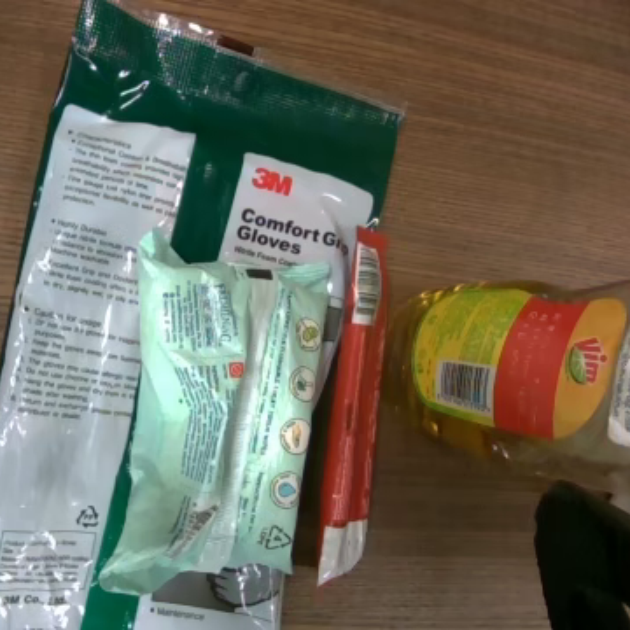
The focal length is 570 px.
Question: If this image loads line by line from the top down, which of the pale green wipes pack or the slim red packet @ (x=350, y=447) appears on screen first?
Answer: the pale green wipes pack

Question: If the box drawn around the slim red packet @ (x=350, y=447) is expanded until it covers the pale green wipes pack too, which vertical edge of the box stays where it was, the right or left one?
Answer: right

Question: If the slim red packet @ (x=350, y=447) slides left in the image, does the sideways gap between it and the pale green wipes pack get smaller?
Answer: yes

